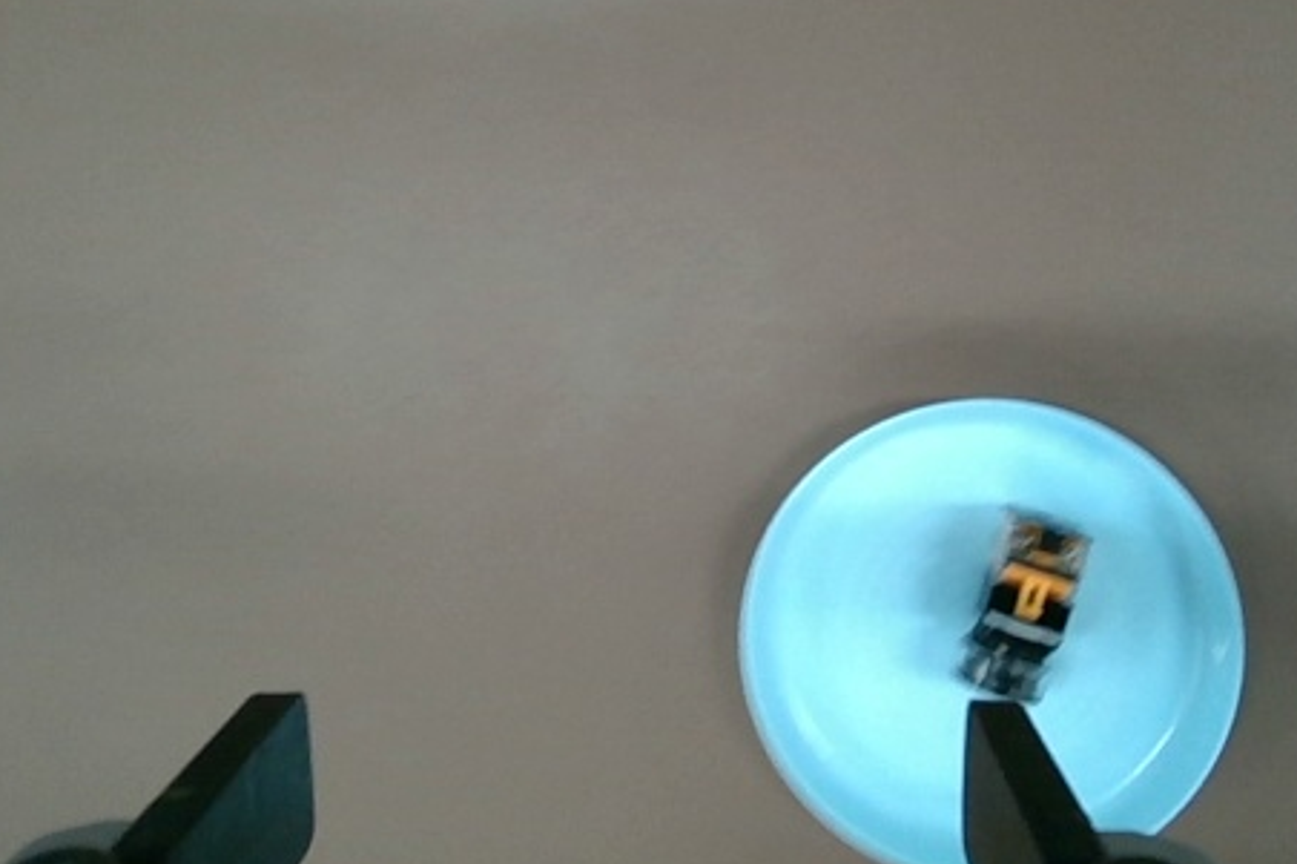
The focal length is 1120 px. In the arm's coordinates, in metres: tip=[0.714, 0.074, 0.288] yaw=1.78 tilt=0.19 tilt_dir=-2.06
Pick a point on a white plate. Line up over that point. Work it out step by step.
White plate: at (879, 549)
Where the gripper would land: (783, 523)
Gap right in the image ≈ 0.036 m
Gap up in the image ≈ -0.012 m
Image right, in the arm's axes = (cos(yaw), sin(yaw)) = (cos(1.78), sin(1.78)) = (-0.208, 0.978)
Image up, in the arm's axes = (-sin(yaw), cos(yaw)) = (-0.978, -0.208)
Move = gap right · image right + gap up · image up = 0.036 · (-0.208, 0.978) + (-0.012) · (-0.978, -0.208) = (0.004, 0.038) m
New position = tip + move = (0.714, 0.074) + (0.004, 0.038) = (0.718, 0.112) m
Length of the move = √(0.004² + 0.038²) = 0.038 m
Lined up to begin with (within 0.02 m)? 0.038 ≥ 0.02, so no
